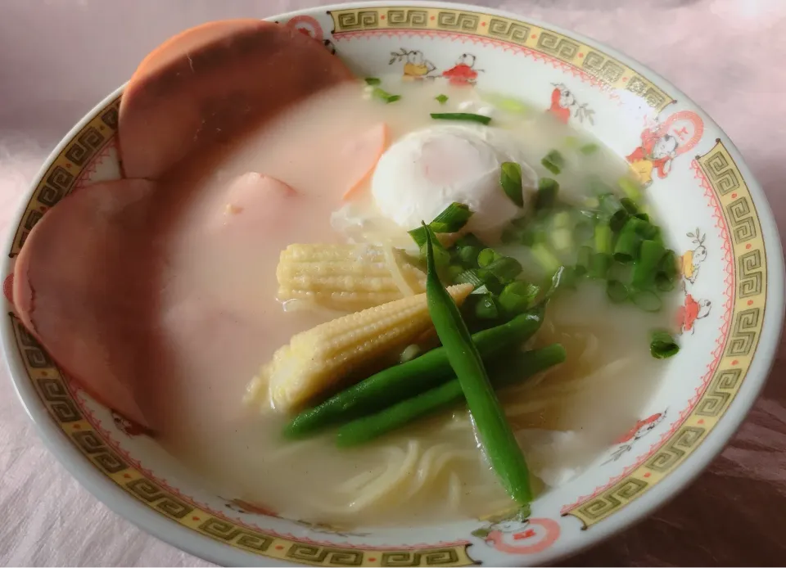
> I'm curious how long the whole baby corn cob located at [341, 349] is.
I make the whole baby corn cob located at [341, 349] about 63 mm.
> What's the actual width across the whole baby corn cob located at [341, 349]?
The whole baby corn cob located at [341, 349]: about 14 mm.
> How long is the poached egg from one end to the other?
Somewhere around 50 mm.
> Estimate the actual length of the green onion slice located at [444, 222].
19 mm end to end.
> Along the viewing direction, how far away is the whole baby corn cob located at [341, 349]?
Close to 216 mm.
